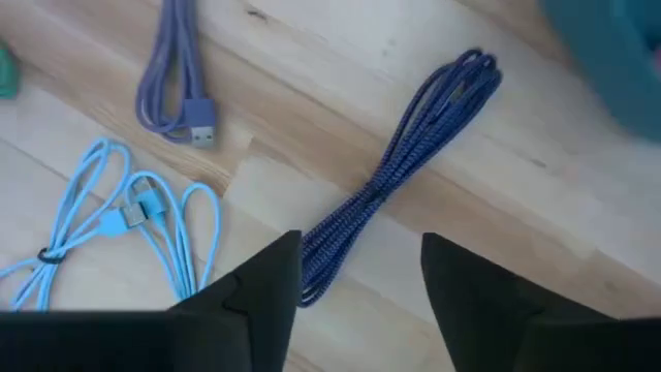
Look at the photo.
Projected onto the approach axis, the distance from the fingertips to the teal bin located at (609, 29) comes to 36 mm.
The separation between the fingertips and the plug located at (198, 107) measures 125 mm.
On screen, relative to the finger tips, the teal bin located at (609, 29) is higher.
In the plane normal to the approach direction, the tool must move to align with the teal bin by 89 mm to the right and 66 mm up.
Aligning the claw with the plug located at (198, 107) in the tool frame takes 81 mm to the left and 32 mm up.
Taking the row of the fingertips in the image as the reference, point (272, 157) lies above it.
